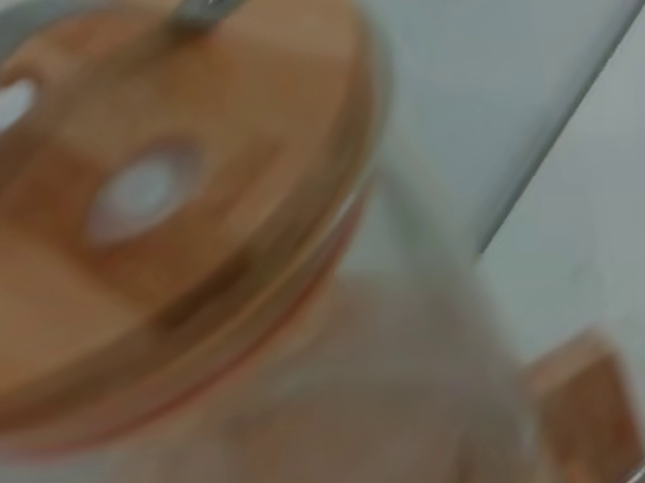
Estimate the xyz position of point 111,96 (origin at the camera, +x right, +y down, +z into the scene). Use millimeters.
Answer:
(-51, -36, 270)

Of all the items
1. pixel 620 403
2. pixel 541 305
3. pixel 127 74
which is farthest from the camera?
pixel 541 305

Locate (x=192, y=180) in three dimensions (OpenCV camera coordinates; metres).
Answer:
(-0.028, -0.013, 0.235)

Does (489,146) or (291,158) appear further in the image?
(489,146)

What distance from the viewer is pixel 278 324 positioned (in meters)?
0.236

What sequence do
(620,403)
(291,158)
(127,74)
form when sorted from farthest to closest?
(620,403) > (127,74) > (291,158)

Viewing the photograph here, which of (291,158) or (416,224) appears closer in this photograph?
(291,158)

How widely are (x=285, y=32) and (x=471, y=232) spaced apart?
1.312 feet

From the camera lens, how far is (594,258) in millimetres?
610

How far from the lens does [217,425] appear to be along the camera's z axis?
0.246 metres

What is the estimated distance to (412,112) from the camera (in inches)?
23.13

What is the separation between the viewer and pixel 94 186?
0.811 feet

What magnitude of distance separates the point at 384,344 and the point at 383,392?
12mm

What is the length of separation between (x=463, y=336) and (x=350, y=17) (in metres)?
0.091

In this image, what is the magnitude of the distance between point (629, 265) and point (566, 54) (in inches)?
6.22

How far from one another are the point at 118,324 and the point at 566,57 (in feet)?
1.739

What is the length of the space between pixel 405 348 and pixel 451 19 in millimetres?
358

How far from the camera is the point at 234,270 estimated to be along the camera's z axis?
21.7 cm

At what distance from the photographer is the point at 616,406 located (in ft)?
1.326

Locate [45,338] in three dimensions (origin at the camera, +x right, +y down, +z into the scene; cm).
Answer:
(-5.5, 1.9, 22.0)

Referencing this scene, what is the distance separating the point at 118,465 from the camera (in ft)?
0.816

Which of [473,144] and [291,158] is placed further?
[473,144]

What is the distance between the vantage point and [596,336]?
0.394 m
